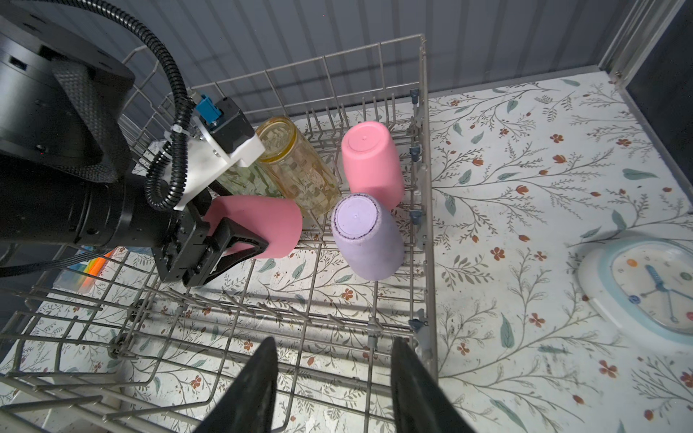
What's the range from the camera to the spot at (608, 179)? The spot at (608, 179) sits about 327 mm away.
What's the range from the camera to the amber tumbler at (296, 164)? The amber tumbler at (296, 164) sits about 284 mm away.
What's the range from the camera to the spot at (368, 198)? The spot at (368, 198) sits about 240 mm away.
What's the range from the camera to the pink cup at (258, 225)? The pink cup at (258, 225) sits about 272 mm away.
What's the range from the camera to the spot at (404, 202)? The spot at (404, 202) sits about 402 mm away.
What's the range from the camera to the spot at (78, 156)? The spot at (78, 156) sits about 142 mm away.
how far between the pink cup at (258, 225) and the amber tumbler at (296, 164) They're about 78 mm apart.
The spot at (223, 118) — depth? The camera is 197 mm from the spot at (223, 118).
